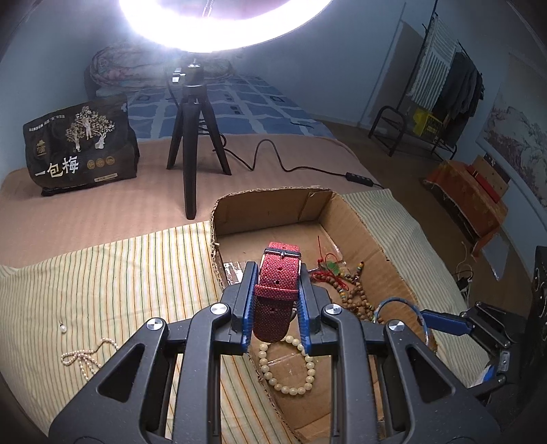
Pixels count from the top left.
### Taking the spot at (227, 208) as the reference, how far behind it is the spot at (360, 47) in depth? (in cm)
101.4 cm.

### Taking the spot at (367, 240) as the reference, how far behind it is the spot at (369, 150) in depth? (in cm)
127.2 cm.

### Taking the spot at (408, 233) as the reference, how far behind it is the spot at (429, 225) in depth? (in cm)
65.9 cm.

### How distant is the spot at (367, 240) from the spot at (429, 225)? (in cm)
111.1 cm.

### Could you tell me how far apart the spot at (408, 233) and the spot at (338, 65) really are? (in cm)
166.2 cm.

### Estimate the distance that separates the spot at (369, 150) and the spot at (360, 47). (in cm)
94.6 cm.

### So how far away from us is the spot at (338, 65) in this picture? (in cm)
136.5 cm.

